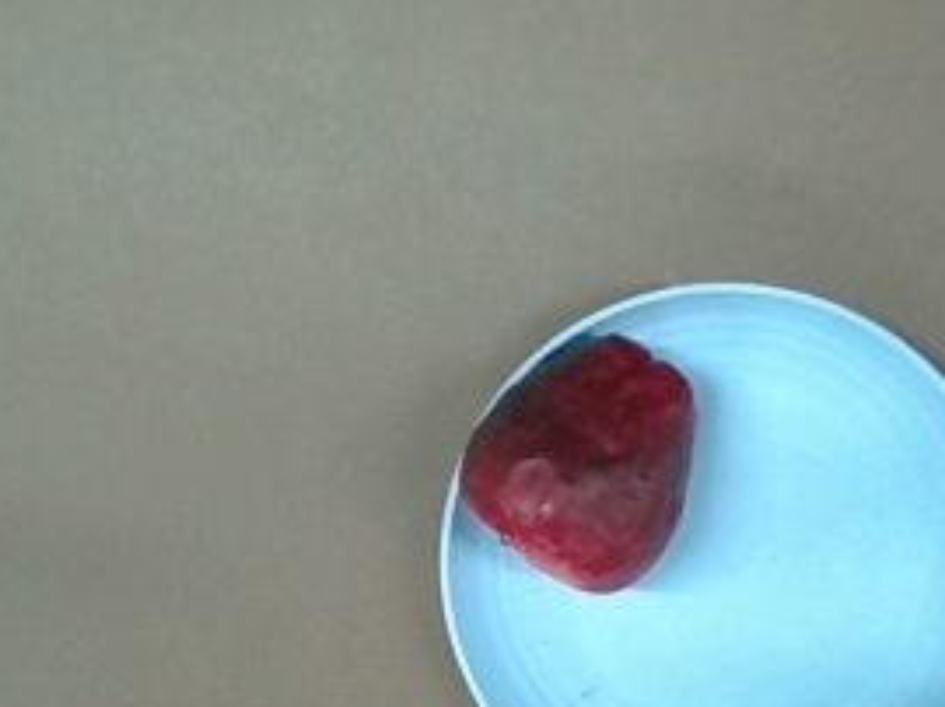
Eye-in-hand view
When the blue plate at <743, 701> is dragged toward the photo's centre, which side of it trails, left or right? right
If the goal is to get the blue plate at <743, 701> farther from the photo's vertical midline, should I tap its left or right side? left
